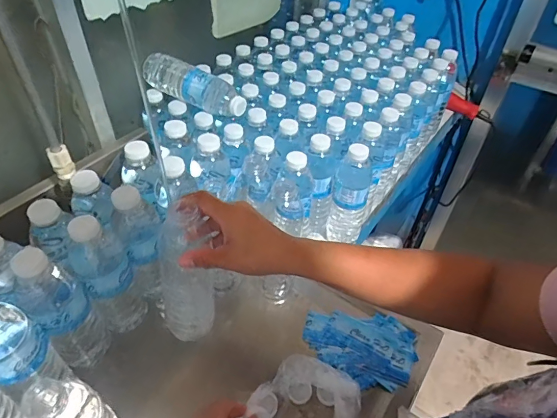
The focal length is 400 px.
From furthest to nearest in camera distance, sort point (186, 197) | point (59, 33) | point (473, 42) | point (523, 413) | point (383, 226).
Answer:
point (383, 226) > point (473, 42) > point (59, 33) > point (186, 197) > point (523, 413)

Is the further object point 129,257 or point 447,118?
point 447,118

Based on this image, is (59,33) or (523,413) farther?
(59,33)

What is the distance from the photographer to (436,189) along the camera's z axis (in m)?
1.440

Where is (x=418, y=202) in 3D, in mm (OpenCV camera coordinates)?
(540, -25, 1523)

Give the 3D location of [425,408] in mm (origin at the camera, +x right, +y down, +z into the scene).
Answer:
(492, 666, 1322)

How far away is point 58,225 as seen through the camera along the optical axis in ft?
1.497

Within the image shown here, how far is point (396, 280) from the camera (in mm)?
411

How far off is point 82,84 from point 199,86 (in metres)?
0.189

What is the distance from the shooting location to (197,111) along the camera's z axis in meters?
0.682

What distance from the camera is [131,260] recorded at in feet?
1.671

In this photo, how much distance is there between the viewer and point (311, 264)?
0.414m

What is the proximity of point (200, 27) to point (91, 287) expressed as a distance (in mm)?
596

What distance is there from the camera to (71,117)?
716 mm

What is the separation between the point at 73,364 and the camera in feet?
1.681

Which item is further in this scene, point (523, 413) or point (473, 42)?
point (473, 42)

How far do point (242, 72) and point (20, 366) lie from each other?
616 millimetres

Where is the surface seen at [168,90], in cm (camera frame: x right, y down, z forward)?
(-19.6, -21.1, 70.2)

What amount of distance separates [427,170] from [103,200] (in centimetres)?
116.1

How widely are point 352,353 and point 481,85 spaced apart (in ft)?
2.960

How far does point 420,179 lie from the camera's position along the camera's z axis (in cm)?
142.5

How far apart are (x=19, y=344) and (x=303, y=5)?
44.16 inches

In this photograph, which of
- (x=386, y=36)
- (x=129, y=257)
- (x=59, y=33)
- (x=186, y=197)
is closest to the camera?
(x=186, y=197)
